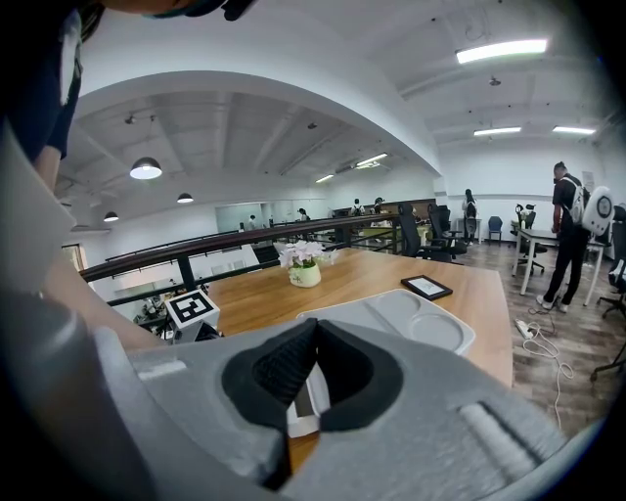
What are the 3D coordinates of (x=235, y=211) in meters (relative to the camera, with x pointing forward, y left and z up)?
(5.047, 2.977, 1.341)

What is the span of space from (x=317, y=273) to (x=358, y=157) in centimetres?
603.4

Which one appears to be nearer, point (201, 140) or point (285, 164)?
point (201, 140)

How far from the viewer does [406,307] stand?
9.86 inches

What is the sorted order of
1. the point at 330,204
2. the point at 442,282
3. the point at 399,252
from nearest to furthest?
the point at 442,282, the point at 399,252, the point at 330,204

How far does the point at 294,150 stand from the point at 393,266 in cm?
498.2

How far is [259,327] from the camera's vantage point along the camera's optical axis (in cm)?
35.4

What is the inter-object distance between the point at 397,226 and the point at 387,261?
5.814 feet

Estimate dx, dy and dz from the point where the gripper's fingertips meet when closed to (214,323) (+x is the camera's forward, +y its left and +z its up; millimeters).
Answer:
(72, 140, -58)

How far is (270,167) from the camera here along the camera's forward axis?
5203mm

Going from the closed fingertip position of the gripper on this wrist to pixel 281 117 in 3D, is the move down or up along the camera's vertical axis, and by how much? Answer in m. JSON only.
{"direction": "up", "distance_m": 3.052}

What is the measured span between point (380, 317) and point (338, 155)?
5987 mm

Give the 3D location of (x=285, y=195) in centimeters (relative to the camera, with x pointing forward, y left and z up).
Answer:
(572.5, 121.1, 212.7)

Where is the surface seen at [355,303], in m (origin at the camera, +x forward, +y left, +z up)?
(0.293, -0.085, -0.118)

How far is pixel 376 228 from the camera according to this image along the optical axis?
257.6 centimetres

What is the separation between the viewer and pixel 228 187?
4.794m

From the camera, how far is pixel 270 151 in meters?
4.103

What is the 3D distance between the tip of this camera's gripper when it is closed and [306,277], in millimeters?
462

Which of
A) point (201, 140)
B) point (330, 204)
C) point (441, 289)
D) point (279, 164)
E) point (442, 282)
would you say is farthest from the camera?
point (330, 204)

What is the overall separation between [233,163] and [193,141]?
1.798 metres

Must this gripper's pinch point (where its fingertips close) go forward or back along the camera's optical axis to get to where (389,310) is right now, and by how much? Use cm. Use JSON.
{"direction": "forward", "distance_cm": 14.5}

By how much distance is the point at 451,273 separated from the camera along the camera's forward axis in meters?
0.499

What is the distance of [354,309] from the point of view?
0.276 metres

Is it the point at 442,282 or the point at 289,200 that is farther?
the point at 289,200

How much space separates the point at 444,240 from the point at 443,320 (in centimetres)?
233.5

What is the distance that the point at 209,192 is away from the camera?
14.706 feet

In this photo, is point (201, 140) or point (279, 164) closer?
point (201, 140)
